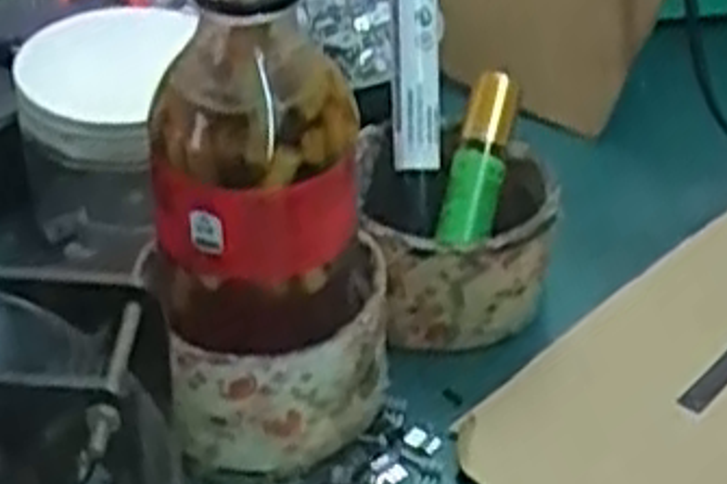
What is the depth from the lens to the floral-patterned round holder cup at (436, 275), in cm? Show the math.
Opposite edges: (390, 128), (391, 347)
Real span parallel to the image plane ≈ 7.9 cm
Apparent span = √((391 − 390)² + (347 − 128)²) = 219 px
Focal length ≈ 1240 px
Distance = focal length × real span ÷ apparent span = 1240 × 7.9 ÷ 219 = 44.7 cm
